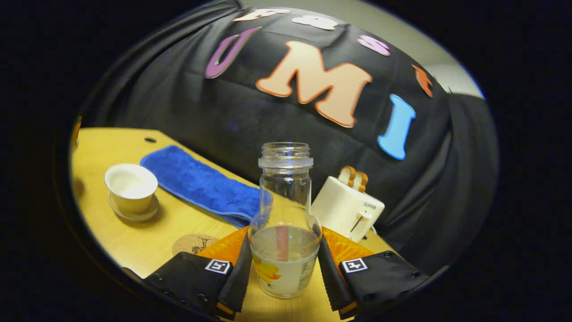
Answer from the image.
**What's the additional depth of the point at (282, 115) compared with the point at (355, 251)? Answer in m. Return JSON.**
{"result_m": 0.376}

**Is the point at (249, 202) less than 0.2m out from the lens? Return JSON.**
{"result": false}

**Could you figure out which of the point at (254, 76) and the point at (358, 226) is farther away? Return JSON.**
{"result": "point at (254, 76)"}

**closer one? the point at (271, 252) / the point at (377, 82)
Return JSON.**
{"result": "point at (271, 252)"}

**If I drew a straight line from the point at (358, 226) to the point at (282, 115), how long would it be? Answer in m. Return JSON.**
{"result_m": 0.431}

